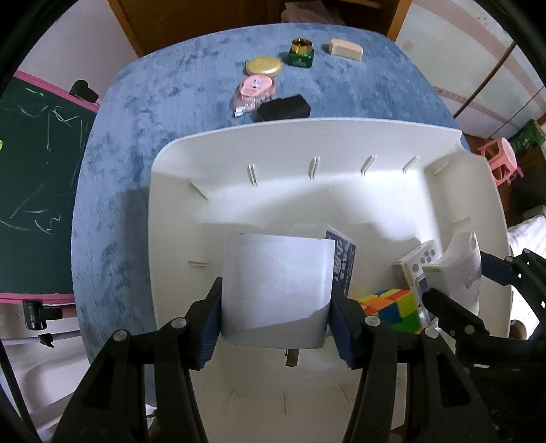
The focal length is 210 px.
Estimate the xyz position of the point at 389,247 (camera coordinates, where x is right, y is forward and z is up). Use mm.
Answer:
(118, 192, -20)

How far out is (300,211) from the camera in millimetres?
201

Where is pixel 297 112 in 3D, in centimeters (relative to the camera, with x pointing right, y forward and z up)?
(2.6, 20.4, 12.7)

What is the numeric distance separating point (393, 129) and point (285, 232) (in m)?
0.14

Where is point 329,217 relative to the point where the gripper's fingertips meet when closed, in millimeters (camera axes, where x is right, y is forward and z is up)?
(54, 69, 45)

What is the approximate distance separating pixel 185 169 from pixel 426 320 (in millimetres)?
243

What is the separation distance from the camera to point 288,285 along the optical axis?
9.0 cm

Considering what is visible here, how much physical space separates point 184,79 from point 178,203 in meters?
0.25

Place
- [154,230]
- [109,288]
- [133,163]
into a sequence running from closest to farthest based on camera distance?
[154,230] → [109,288] → [133,163]

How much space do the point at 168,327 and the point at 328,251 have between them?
76 millimetres

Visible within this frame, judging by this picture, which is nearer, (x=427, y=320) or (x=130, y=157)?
(x=427, y=320)

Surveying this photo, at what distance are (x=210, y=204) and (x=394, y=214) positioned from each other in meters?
0.19

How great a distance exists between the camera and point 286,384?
16.7 cm

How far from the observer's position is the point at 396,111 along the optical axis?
0.751 ft

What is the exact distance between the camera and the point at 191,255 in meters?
0.17

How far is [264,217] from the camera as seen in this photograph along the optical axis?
7.89 inches

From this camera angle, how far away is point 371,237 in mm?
194

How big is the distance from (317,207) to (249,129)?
0.342 feet

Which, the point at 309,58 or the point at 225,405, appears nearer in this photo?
the point at 225,405

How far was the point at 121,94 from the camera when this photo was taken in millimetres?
254

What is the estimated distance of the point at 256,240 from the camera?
9.2 cm

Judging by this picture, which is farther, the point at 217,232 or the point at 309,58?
the point at 309,58

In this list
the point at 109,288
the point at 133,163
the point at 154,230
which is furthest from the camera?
the point at 133,163

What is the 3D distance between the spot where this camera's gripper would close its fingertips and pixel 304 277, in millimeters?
44

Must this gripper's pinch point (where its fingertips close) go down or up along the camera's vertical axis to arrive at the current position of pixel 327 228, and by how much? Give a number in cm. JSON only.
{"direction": "up", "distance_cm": 3.4}

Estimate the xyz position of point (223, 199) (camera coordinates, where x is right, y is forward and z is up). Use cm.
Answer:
(-5.1, 20.5, 2.8)

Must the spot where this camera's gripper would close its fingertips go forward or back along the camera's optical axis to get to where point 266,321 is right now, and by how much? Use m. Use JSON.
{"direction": "back", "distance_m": 0.043}
